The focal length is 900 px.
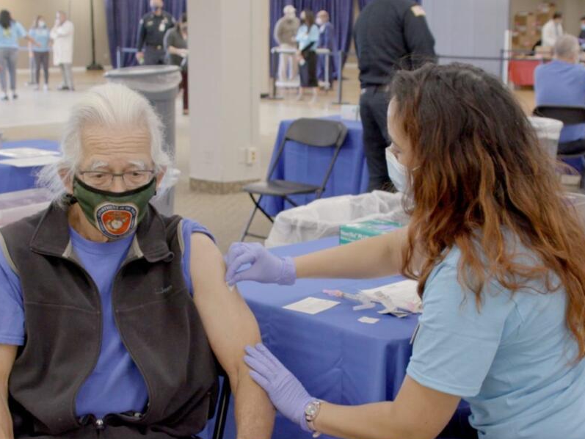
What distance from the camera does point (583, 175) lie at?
6276 millimetres

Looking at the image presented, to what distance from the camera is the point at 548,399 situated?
1.45 metres

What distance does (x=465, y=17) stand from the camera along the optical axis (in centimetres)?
1510

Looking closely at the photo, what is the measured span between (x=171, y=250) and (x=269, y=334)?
30 centimetres

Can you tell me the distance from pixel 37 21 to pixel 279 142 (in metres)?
13.1

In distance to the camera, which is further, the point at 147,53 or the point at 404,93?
the point at 147,53

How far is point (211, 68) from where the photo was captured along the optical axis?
659 centimetres

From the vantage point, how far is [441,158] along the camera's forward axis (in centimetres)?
139

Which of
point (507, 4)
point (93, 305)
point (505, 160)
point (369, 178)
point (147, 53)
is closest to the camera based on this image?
point (505, 160)

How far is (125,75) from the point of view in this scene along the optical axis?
6.77 meters

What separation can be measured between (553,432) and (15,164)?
3.08 m

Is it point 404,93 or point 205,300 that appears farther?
point 205,300

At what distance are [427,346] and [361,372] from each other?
0.35 m

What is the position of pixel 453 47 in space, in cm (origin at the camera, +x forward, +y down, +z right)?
(1527, -294, 275)

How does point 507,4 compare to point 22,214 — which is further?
point 507,4

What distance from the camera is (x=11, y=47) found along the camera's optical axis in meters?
14.2

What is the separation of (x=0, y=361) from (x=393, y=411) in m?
0.71

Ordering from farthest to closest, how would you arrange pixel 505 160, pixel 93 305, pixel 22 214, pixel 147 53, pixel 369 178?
pixel 147 53 > pixel 369 178 > pixel 22 214 > pixel 93 305 > pixel 505 160

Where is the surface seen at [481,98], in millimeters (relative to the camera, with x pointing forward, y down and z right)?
(1389, -187, 293)

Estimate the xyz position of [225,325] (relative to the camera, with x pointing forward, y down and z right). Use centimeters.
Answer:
(174, 21, -13)

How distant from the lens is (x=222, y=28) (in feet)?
21.2

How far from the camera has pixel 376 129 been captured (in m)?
4.85

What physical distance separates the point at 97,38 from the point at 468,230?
927 inches
